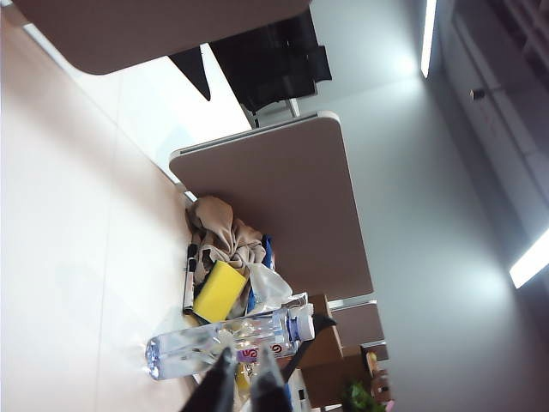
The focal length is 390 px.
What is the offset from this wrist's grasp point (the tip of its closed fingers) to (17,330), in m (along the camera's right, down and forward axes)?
(-0.232, 0.075, 0.261)

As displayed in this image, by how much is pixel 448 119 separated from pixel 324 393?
478.8cm

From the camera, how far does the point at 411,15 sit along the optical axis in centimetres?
545.7

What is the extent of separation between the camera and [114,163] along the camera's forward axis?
582 mm

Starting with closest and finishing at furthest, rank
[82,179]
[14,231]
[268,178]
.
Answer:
[14,231]
[82,179]
[268,178]

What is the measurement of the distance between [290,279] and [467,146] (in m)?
4.675

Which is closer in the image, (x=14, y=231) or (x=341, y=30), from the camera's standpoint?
(x=14, y=231)

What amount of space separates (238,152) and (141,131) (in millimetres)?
174

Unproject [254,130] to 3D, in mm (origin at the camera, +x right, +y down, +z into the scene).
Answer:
(-48, -134, 676)

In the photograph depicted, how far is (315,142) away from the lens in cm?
69.9

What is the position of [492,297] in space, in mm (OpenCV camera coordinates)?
(2383, 1019, 4423)

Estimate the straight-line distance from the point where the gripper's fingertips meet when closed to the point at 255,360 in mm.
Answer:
453

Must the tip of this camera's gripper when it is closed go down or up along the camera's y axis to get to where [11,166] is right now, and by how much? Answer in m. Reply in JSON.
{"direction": "up", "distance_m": 0.080}

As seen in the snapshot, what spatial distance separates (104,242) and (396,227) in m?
4.777

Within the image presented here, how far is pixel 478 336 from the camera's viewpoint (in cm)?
432.1

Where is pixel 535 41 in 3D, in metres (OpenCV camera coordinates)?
(2.458, -1.604, 3.768)

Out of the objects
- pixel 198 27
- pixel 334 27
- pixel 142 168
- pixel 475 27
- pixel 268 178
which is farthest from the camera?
pixel 334 27

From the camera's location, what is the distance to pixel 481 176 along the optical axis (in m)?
4.984

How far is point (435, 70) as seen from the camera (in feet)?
18.841

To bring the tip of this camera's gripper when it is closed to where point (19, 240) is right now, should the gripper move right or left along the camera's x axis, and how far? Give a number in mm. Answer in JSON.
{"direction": "left", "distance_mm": 248}

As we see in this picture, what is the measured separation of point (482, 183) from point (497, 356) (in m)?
2.062

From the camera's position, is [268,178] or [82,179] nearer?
[82,179]

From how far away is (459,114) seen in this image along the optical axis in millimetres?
5387

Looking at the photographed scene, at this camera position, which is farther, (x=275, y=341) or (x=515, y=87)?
(x=515, y=87)

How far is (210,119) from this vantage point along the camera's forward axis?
1119 millimetres

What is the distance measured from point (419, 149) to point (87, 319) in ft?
17.644

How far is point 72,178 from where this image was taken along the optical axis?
48.3 centimetres
